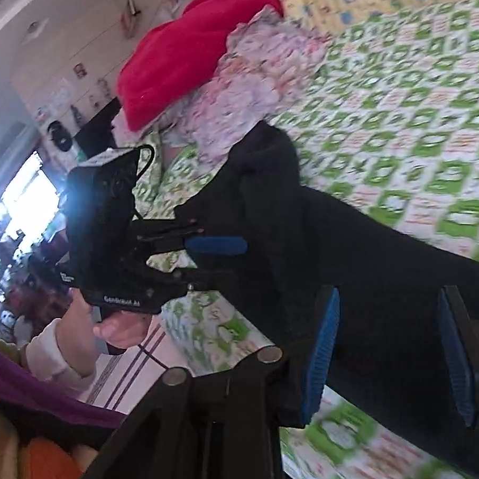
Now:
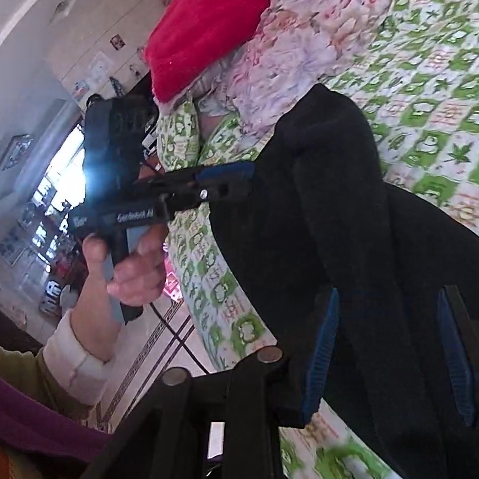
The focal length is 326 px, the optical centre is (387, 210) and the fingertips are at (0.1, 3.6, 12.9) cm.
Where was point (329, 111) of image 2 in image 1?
[268, 141]
